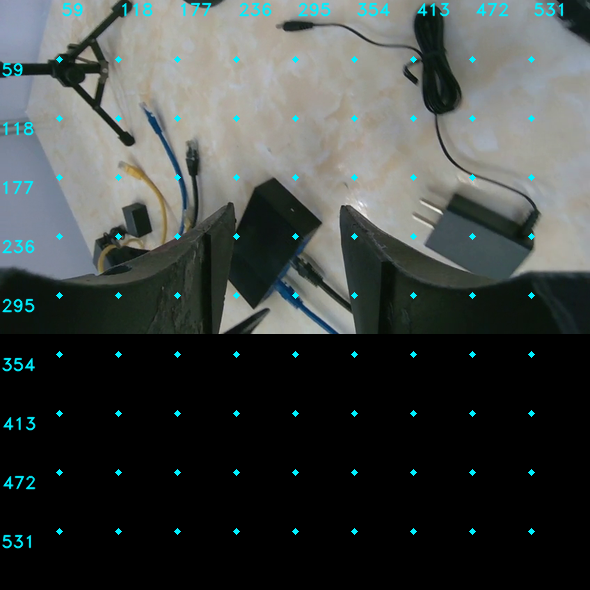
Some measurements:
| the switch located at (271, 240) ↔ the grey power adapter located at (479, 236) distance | 6.8 inches. |
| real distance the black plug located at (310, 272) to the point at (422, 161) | 5.8 inches. |
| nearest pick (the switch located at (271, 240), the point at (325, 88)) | The point at (325, 88). |
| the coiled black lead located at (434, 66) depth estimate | 6.9 inches. |
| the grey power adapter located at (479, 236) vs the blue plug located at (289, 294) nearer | The grey power adapter. |
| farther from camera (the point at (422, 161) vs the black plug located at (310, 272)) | The black plug located at (310, 272). |
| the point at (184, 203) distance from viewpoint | 15.8 inches. |
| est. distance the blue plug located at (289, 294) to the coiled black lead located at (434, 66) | 9.7 inches. |
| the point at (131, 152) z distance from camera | 18.5 inches. |
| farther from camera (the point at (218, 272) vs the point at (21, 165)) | The point at (21, 165). |
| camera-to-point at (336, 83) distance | 9.1 inches. |
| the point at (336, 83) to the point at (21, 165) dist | 36.7 inches. |
